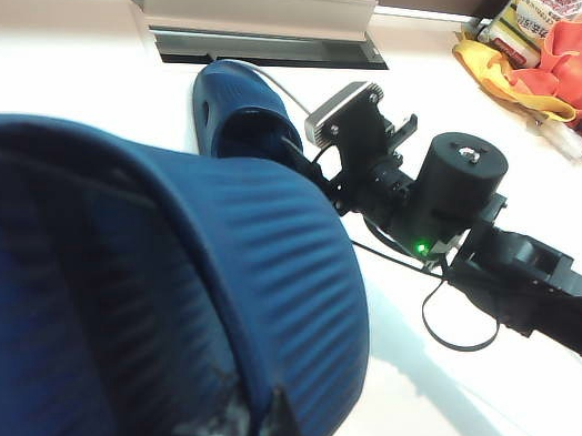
Which has more distance from the camera: the spot at pixel (304, 1) or the spot at pixel (333, 170)?
spot at pixel (304, 1)
Who's farther from the camera here, the spot at pixel (214, 75) or the spot at pixel (395, 113)?
spot at pixel (395, 113)
Say which is nearer to the lens: the spot at pixel (172, 105) or the spot at pixel (527, 227).
spot at pixel (172, 105)
The spot at pixel (241, 124) — depth? (Unit: m) Number only.
0.546
